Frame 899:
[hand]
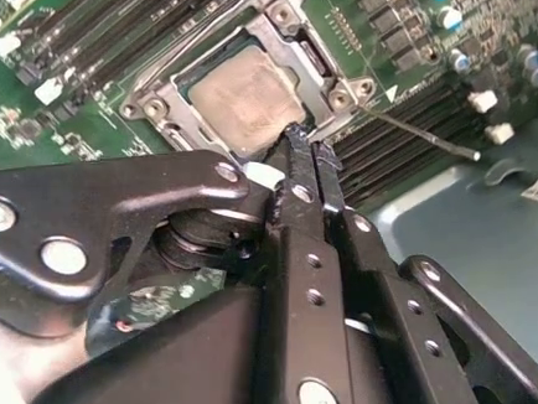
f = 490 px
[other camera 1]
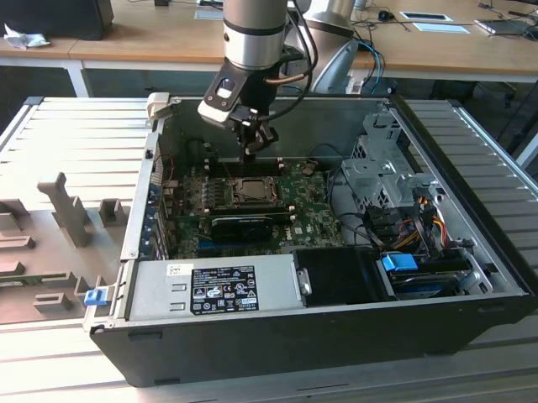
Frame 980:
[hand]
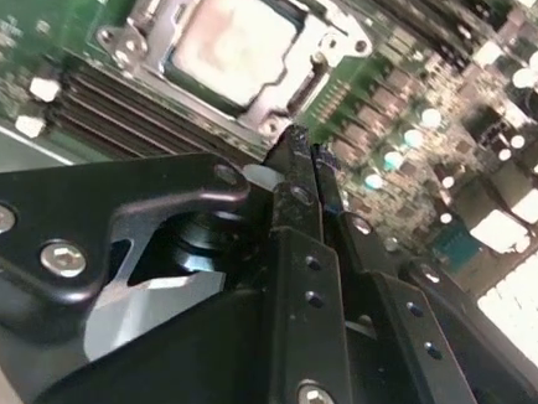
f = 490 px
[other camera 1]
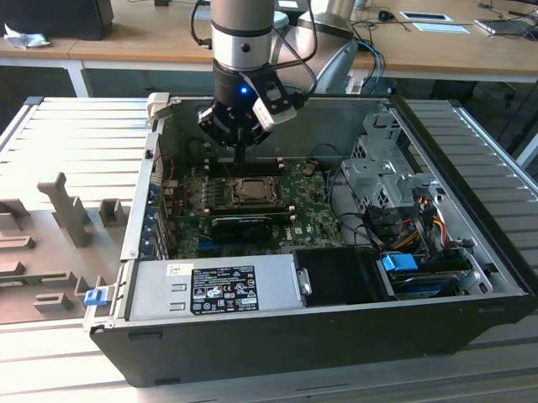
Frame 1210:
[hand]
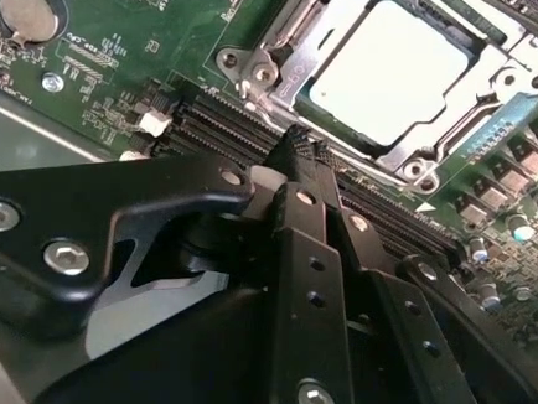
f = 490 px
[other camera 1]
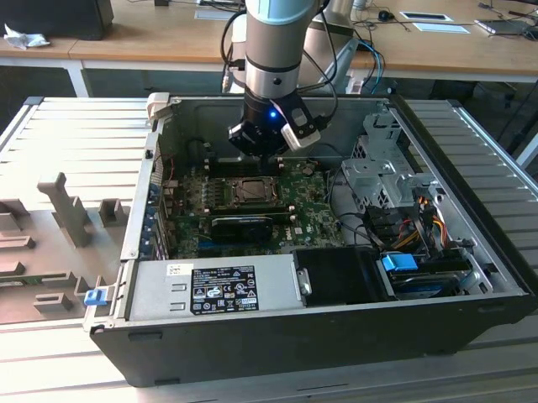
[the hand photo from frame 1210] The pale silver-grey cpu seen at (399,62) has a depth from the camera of 16.2 centimetres.
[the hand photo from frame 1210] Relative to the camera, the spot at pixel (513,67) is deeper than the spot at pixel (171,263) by 5.6 centimetres.
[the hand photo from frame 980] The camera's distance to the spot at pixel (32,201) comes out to 7.5 centimetres.
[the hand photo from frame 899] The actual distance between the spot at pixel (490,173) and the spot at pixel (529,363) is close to 15.1 centimetres.
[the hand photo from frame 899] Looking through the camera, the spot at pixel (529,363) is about 9.9 centimetres away.
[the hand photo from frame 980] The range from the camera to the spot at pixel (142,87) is 22.2 centimetres.
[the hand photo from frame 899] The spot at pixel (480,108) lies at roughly 21.5 centimetres from the camera.
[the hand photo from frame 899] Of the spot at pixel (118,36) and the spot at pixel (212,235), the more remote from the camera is the spot at pixel (118,36).
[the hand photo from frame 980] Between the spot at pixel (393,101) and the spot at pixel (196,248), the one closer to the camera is the spot at pixel (196,248).
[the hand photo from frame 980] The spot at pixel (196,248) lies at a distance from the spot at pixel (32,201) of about 4.0 centimetres.
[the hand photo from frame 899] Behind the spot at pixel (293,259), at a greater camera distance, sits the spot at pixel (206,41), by 12.0 centimetres.
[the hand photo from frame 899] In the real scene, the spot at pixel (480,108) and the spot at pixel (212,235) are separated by 15.7 centimetres, point to point.
